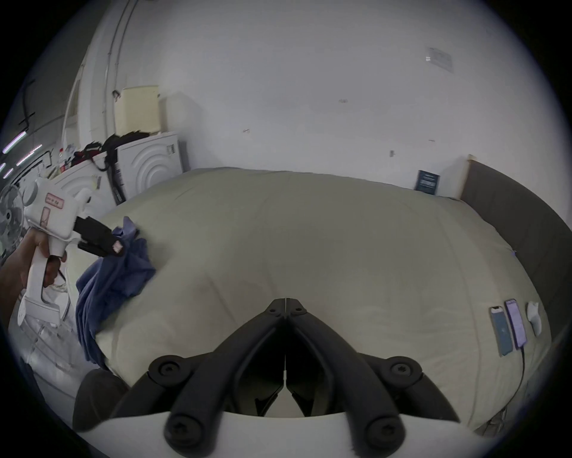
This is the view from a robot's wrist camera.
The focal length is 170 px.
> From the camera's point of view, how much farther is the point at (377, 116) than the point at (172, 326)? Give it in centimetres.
About 56.4 centimeters.
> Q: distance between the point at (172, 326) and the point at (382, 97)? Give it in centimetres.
About 132.0 centimeters.
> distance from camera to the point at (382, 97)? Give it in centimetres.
About 69.9 centimeters.
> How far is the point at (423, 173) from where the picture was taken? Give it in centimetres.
About 84.4 centimeters.
